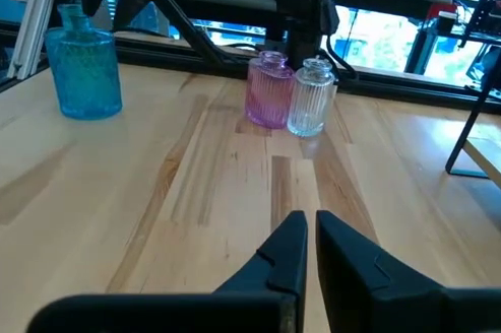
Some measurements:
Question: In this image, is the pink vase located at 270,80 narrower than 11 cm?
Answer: Yep.

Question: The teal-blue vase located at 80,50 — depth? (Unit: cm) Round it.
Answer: It's roughly 32 cm from the lens.

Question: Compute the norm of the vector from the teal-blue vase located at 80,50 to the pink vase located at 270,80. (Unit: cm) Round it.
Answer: Approximately 20 cm.

